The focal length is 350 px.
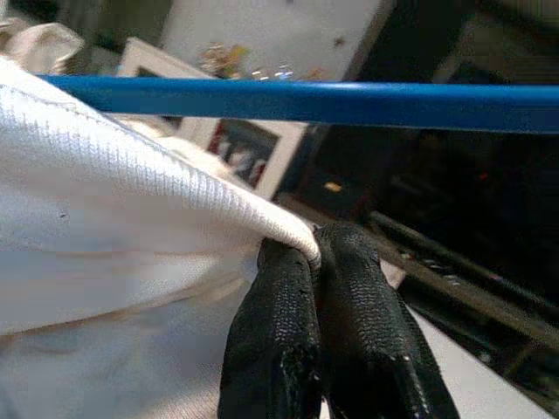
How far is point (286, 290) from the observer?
0.066m

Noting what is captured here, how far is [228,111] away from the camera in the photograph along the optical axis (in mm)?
78

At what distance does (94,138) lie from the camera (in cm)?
6.7

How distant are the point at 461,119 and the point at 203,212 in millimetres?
59

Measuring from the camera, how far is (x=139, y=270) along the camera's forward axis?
99 mm

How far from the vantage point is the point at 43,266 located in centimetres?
9.6

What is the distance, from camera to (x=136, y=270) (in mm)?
99

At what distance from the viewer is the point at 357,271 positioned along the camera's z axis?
71 mm

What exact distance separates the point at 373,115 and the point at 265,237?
37mm

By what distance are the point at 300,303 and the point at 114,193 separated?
0.045 m

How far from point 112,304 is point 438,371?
88 mm

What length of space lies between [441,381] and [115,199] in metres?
0.071

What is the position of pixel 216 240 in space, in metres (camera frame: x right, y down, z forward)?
(-0.016, 0.009, 0.088)

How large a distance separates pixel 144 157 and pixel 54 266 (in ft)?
0.165

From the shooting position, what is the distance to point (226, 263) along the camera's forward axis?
95 mm

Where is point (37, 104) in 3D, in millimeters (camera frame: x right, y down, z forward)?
(-45, -19, 65)

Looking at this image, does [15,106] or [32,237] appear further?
[32,237]

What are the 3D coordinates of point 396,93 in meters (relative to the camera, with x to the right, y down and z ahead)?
(0.025, -0.023, 0.073)

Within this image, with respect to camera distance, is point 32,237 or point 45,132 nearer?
point 45,132

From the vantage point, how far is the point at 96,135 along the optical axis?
0.222 feet
